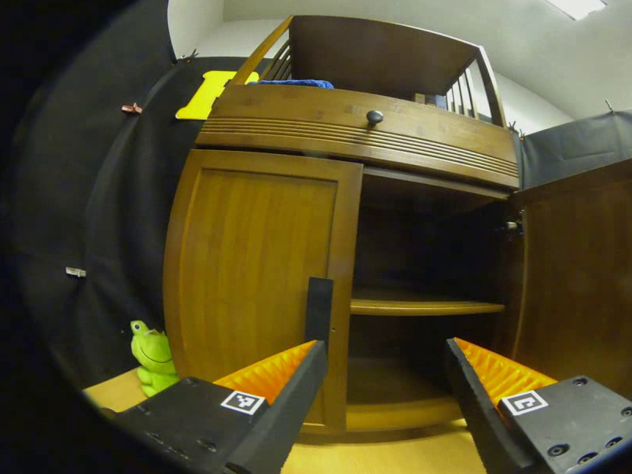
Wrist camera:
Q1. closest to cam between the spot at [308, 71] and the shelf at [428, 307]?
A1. shelf at [428, 307]

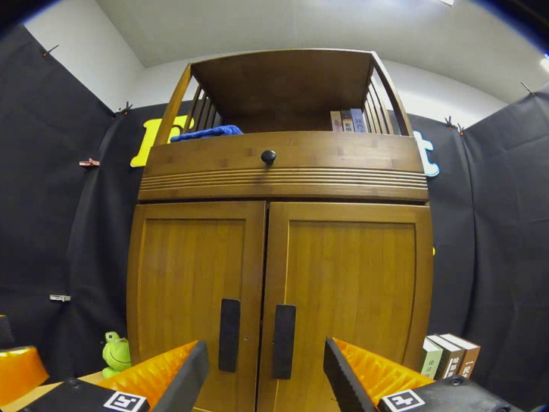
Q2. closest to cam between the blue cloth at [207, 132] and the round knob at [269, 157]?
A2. round knob

